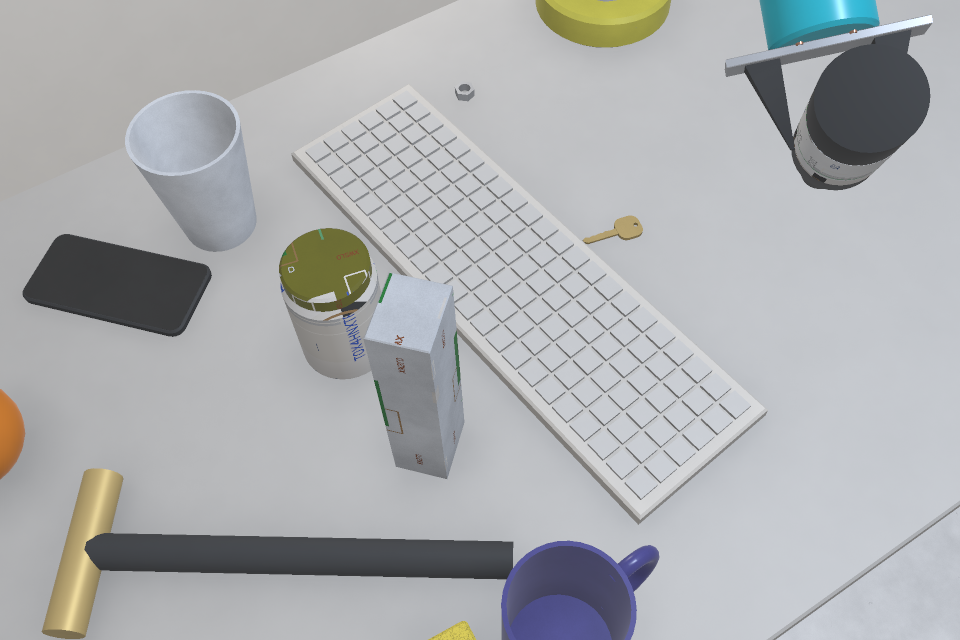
Measure the straight-line distance from the box near (417, 372) to the key near (620, 229).
A. 305 millimetres B. 583 millimetres
-> A
In this picture, how far from the camera is the cup near (188, 145)?
A. 765 millimetres B. 387 millimetres
-> A
distance from the cup near (188, 145) to the bottle near (859, 116)?
A. 510 millimetres B. 911 millimetres C. 1627 millimetres D. 2907 millimetres
-> A
Calculate the distance from pixel (889, 95) to pixel (337, 41).
A. 979 millimetres B. 414 millimetres C. 636 millimetres
-> A
What's the spatial distance between pixel (518, 226) and pixel (673, 455)?
A. 130 millimetres B. 74 millimetres C. 42 millimetres D. 229 millimetres
-> D
I need to know: is the box near (417, 372) over 1000 millimetres from the camera?
A. Yes B. No
-> B
Not the pixel distance, the real one: how far is pixel (349, 366) from pixel (691, 30)?
A. 485 millimetres B. 988 millimetres
-> A
Is the key near (620, 229) nearer to the camera than the bottle near (859, 116), or the other way round?
A. the key B. the bottle
-> B
